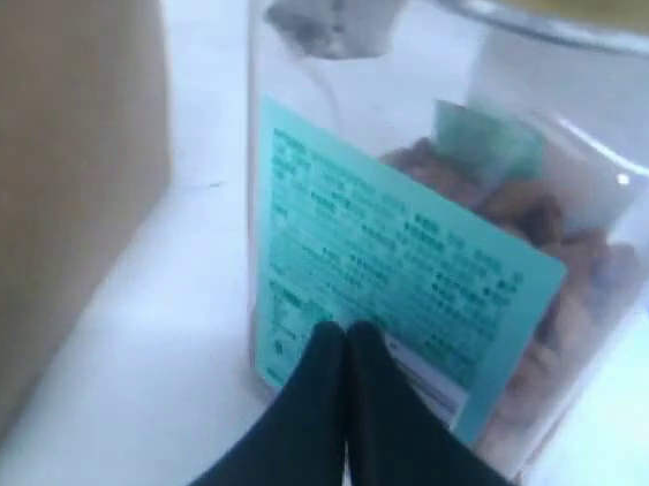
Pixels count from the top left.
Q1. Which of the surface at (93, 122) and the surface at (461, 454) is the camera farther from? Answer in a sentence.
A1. In this photo, of the surface at (93, 122) and the surface at (461, 454), the more distant one is the surface at (93, 122).

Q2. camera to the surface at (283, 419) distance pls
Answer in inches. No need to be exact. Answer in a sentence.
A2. From the lens, the surface at (283, 419) is about 3in away.

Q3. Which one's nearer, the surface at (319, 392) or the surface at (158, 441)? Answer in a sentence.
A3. In this photo, of the surface at (319, 392) and the surface at (158, 441), the one closer to the camera is the surface at (319, 392).

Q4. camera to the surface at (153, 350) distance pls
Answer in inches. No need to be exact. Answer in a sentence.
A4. In camera coordinates, the surface at (153, 350) has a depth of 7in.

